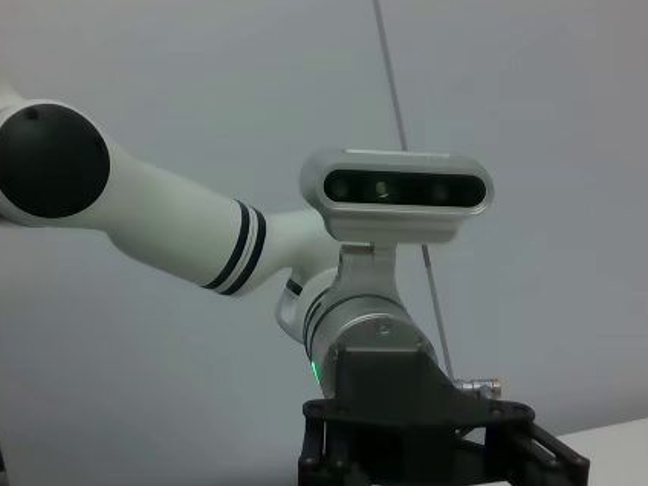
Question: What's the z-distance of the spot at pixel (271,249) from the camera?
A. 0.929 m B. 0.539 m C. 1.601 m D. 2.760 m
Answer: B.

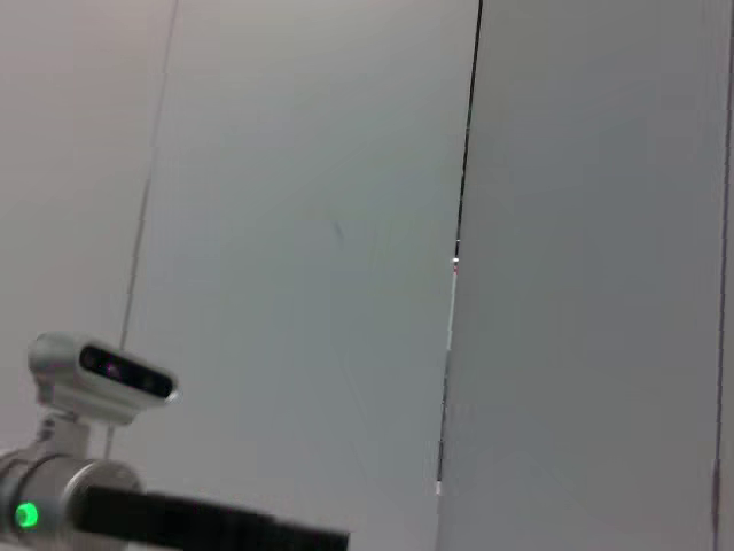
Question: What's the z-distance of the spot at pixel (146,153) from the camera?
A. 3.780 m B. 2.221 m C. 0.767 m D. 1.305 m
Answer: C.

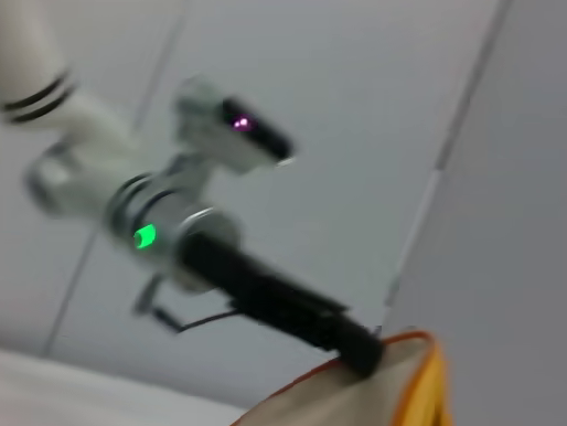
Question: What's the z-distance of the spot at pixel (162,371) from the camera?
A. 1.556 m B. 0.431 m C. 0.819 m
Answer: C.

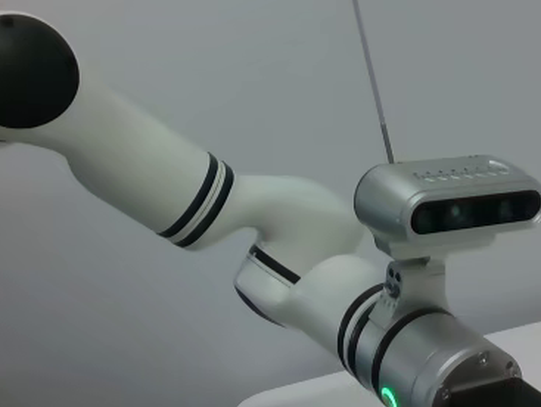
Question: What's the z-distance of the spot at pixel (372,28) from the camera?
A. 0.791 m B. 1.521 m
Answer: A.

